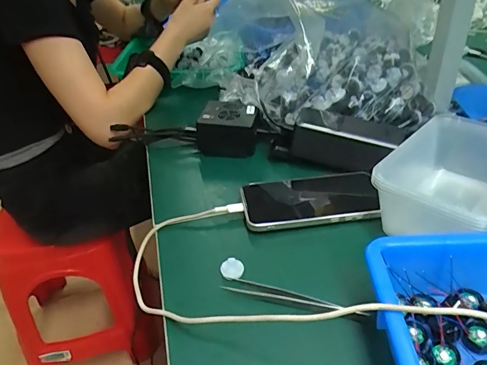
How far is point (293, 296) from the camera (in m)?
0.348
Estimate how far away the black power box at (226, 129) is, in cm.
57.6
